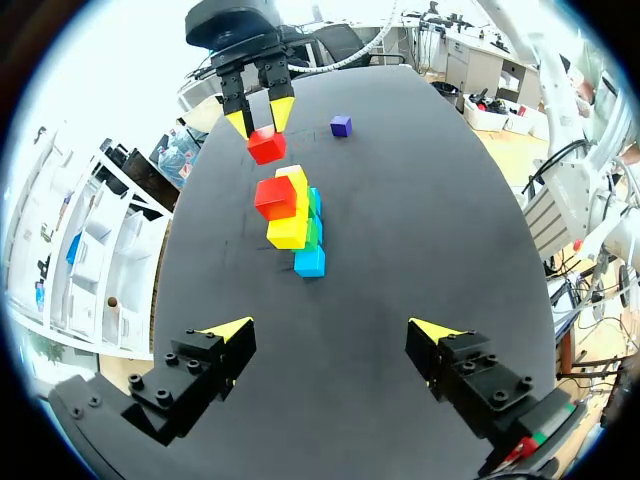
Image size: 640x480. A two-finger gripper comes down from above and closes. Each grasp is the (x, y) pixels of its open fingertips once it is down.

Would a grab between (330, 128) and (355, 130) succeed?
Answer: Yes

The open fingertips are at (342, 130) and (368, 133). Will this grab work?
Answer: No

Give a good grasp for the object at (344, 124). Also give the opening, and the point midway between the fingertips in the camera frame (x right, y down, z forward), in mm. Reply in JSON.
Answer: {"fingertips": [[324, 128], [360, 132]], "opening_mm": 77, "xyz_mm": [24, -222, 367]}

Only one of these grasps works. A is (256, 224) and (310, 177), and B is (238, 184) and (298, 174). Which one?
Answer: A

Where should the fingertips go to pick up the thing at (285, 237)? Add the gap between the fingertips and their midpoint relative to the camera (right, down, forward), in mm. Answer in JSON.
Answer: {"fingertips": [[252, 204], [323, 196]], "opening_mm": 82, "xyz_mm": [-46, -46, 213]}

